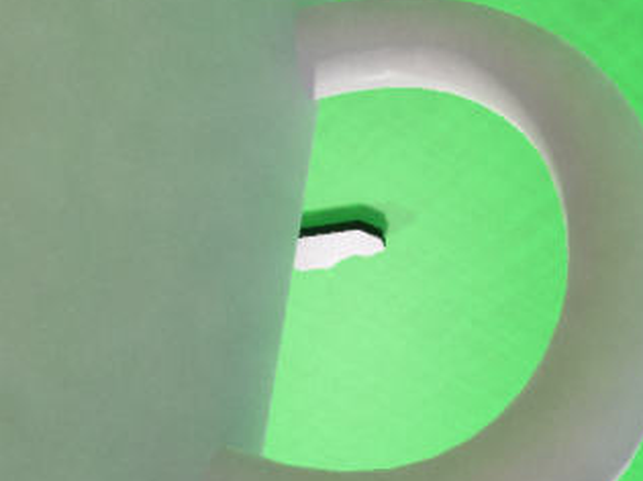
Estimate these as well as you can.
[request] Find the depth of the mug @ (19,270). A rough figure will do.
[reply] Roughly 7 cm.
[request] quick check: the point at (35,19) or the point at (276,102) closer to cam?
[reply] The point at (35,19).
[request] How far does the point at (615,113) lie from the point of view of this shot? A rough figure will do.
[reply] Roughly 9 cm.
[request] Between the point at (184,225) and the point at (360,335), how much farther out is the latter? A rough figure will do.
[reply] Roughly 11 cm.
[request] Please determine how far apart the point at (468,420) and the mug @ (19,270) are. A rough figure will do.
[reply] Roughly 16 cm.
